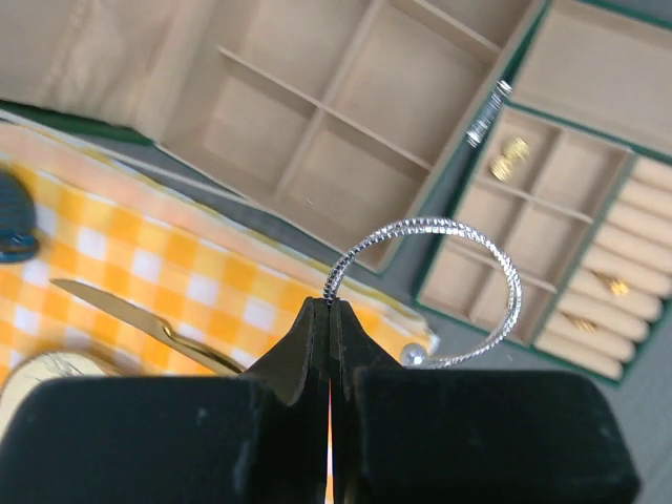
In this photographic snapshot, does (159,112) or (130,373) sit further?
(130,373)

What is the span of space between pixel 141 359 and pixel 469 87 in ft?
1.148

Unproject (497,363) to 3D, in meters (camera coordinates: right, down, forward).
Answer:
(0.124, 0.085, 0.318)

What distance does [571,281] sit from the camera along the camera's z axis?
0.276 m

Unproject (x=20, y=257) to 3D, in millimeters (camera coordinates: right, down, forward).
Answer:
(-246, 3, 317)

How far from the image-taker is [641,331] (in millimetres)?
274

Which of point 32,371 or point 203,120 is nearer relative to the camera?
point 203,120

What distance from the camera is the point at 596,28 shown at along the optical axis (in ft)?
0.830

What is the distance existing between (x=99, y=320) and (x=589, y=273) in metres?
0.398

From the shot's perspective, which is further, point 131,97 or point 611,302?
point 611,302

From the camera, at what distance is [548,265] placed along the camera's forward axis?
28.8 centimetres

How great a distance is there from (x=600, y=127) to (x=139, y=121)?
29.6 centimetres

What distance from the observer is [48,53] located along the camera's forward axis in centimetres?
20.0

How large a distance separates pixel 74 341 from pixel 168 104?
0.254 meters

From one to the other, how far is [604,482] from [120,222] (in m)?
0.371

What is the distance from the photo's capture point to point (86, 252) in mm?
353

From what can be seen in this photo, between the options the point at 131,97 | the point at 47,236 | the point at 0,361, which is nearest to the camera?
the point at 131,97

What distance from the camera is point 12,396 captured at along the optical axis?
38.5 cm

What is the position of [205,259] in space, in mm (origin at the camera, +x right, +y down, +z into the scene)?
(-107, 5, 333)

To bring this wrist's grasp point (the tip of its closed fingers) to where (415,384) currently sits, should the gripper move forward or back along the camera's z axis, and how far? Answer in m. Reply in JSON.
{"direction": "back", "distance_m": 0.116}

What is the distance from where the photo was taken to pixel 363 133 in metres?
0.290

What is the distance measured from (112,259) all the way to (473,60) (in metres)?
0.320

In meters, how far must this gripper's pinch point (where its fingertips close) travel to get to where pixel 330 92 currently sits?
0.163

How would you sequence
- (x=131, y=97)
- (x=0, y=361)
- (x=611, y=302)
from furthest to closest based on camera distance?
(x=0, y=361), (x=611, y=302), (x=131, y=97)

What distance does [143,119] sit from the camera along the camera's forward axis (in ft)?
0.852

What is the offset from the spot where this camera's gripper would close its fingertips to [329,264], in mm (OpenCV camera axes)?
(-3, -11, 173)

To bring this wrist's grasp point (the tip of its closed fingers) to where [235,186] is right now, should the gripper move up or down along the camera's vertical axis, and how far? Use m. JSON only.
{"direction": "up", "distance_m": 0.062}
